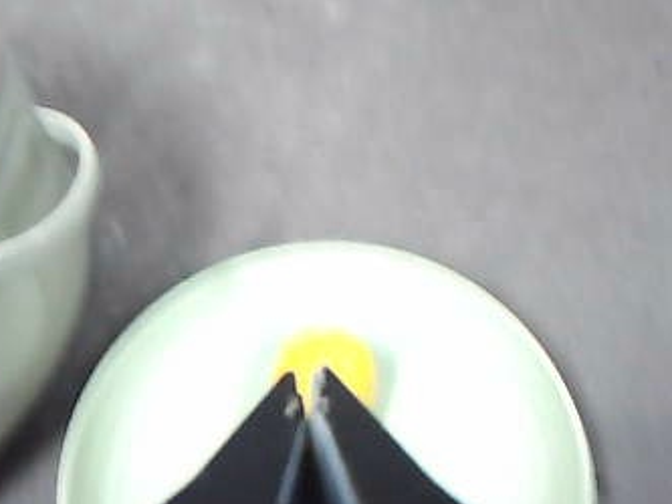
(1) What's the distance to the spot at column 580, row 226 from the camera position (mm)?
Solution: Around 445 mm.
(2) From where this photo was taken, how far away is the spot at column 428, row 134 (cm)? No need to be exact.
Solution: Around 49 cm.
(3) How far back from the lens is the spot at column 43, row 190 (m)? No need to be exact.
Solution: Around 0.33 m.
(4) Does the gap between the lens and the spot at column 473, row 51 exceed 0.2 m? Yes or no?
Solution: Yes.
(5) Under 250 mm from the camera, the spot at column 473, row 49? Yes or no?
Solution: No.
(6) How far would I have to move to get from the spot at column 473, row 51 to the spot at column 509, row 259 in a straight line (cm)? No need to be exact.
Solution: Around 15 cm.
